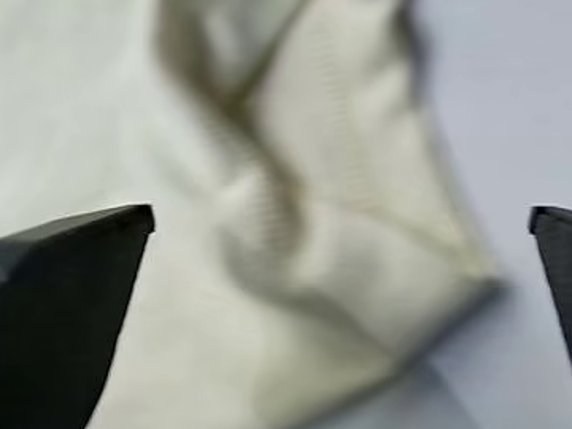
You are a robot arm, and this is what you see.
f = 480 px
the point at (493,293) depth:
11.4 centimeters.
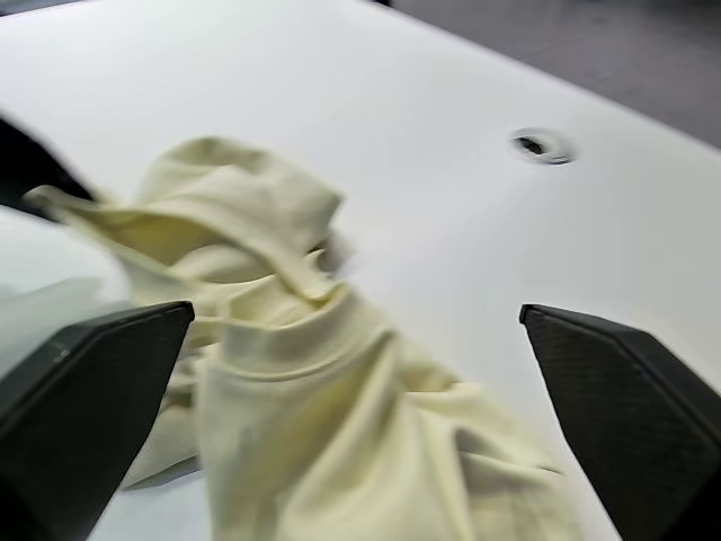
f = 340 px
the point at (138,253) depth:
14.6 centimeters.
